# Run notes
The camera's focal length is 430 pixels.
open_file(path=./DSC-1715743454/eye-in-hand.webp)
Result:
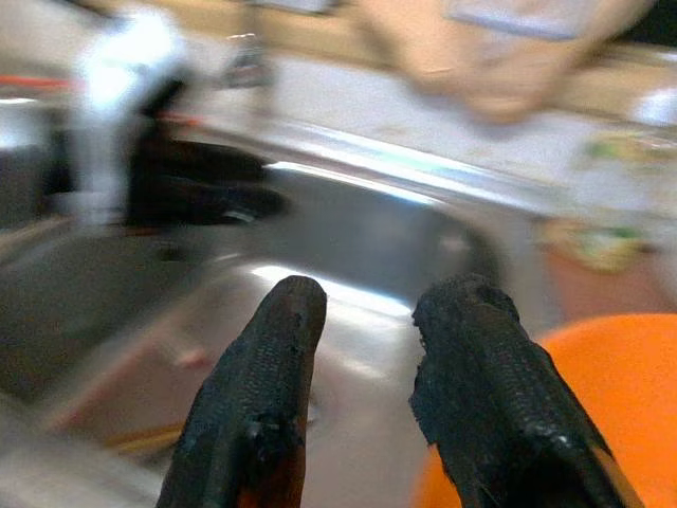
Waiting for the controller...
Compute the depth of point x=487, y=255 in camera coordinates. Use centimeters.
about 40.7 cm

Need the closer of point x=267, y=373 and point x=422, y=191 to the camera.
point x=267, y=373

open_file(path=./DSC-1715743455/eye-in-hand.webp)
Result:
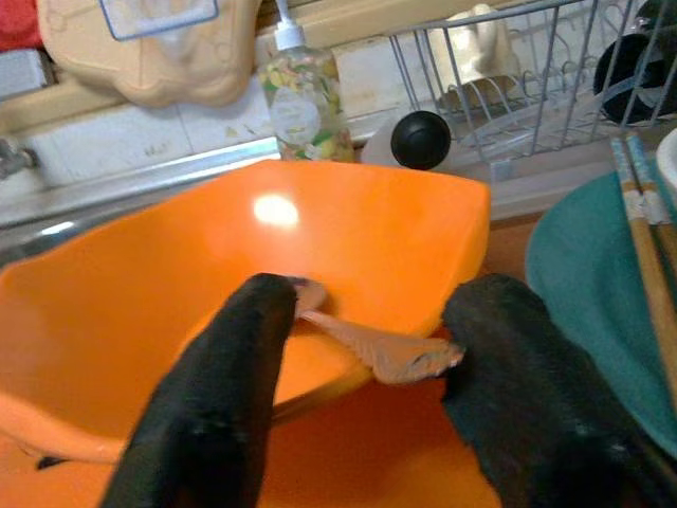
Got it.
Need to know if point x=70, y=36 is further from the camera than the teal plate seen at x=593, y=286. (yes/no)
yes

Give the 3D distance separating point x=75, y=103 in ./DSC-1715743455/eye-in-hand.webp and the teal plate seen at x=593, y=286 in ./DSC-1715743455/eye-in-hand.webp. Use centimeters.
about 64.8 cm

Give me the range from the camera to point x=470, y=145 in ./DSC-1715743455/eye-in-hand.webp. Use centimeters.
about 35.6 cm

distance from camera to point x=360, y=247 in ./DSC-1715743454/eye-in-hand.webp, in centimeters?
about 49.7 cm

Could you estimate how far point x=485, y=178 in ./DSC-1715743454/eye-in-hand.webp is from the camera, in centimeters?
about 49.5 cm

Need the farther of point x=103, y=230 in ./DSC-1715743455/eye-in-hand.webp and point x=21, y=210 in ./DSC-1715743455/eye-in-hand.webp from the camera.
point x=21, y=210 in ./DSC-1715743455/eye-in-hand.webp

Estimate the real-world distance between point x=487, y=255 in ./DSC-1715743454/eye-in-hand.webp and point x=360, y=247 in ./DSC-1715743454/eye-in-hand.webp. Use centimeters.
about 14.8 cm

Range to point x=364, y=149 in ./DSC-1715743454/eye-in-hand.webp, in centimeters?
about 52.9 cm

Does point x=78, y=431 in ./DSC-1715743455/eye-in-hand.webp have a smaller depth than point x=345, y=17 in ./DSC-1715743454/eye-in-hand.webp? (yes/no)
yes

